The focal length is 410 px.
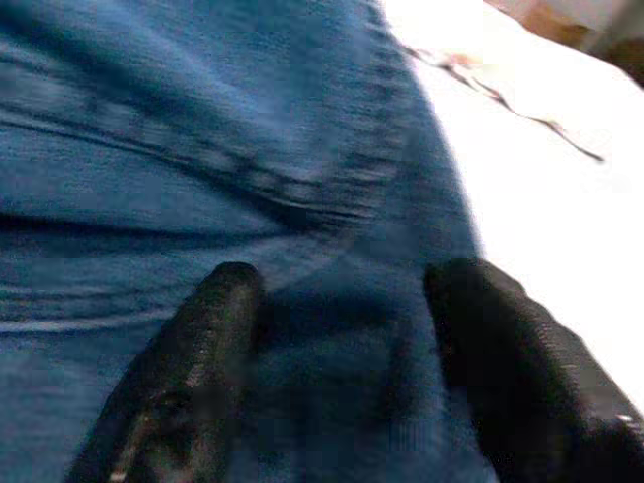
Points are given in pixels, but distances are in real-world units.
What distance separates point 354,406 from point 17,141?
9.7 centimetres

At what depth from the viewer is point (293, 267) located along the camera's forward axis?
0.383ft

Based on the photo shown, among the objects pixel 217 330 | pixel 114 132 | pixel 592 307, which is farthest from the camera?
pixel 592 307

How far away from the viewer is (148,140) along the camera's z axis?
10.0 cm

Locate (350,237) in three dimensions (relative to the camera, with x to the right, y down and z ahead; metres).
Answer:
(0.009, 0.001, 0.125)

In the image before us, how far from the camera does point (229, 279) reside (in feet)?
0.28

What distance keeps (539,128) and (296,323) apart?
0.37 meters

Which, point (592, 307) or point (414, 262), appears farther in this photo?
point (592, 307)

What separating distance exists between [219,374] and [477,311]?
5.0cm

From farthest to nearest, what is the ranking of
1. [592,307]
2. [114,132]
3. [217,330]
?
1. [592,307]
2. [114,132]
3. [217,330]

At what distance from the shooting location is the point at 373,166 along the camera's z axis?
127mm

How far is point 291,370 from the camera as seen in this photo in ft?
0.33

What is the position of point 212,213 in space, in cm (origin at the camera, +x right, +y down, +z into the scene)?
(-3.0, -0.6, 11.1)

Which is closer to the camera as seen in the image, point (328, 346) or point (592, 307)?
point (328, 346)

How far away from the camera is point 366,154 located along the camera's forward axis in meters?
0.13

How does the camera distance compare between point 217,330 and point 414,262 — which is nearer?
point 217,330

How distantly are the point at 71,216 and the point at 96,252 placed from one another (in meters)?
0.01

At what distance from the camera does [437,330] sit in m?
0.09

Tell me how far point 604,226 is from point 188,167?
30.3 cm

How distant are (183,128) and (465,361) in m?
0.08

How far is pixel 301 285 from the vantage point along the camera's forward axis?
0.11m

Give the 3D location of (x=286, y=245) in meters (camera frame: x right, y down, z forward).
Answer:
(-0.010, 0.003, 0.120)

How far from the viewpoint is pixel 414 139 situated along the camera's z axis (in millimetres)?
132
